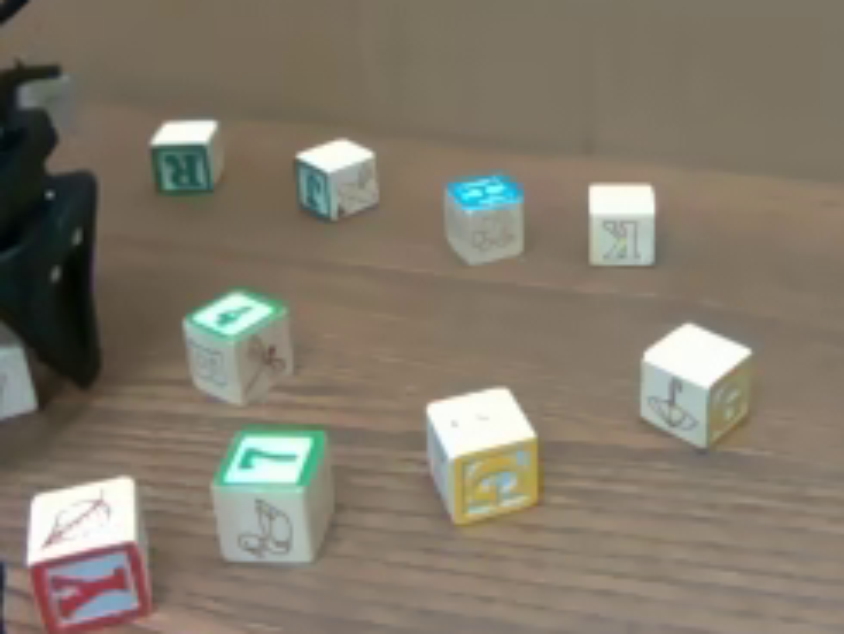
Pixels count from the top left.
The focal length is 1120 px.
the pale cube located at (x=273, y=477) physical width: 36 mm
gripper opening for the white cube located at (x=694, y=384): 42 mm
